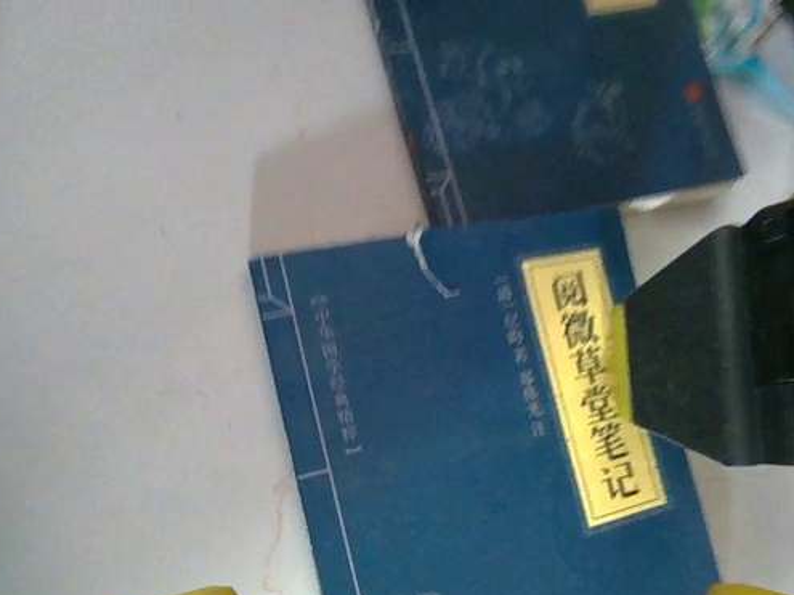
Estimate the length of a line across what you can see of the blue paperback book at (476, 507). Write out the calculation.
Physical size ≈ 12.9 cm
Edges: (313, 544), (686, 460)
Size in the image = √((686 − 313)² + (544 − 460)²) = 382 px
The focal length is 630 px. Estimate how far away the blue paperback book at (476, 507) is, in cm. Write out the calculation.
Distance = focal length × physical size / size in the image = 630 × 12.9 / 382 = 21.3 cm
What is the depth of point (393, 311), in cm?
19.9
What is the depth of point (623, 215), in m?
0.252
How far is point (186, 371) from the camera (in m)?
0.186
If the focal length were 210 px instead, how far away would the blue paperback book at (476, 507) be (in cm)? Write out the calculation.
Distance = focal length × physical size / size in the image = 210 × 12.9 / 382 = 7.1 cm
